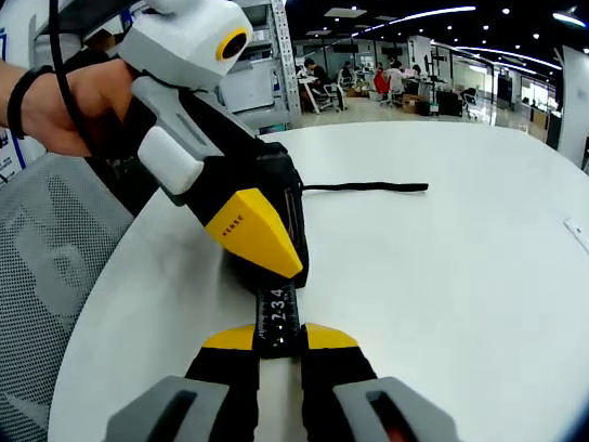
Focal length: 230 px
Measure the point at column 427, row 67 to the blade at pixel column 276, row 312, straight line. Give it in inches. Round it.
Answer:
239
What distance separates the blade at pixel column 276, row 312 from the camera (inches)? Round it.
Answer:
5
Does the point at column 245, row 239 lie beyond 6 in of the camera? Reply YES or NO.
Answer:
NO
